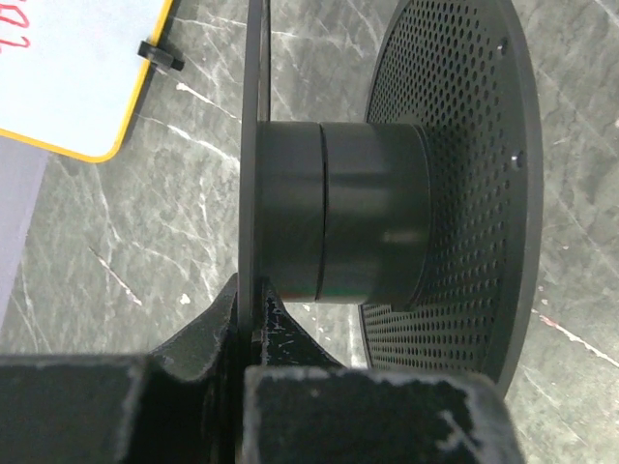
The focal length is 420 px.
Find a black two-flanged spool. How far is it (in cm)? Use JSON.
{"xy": [394, 200], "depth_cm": 15.8}
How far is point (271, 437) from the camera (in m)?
0.031
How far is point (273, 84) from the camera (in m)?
0.346
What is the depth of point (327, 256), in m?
0.161
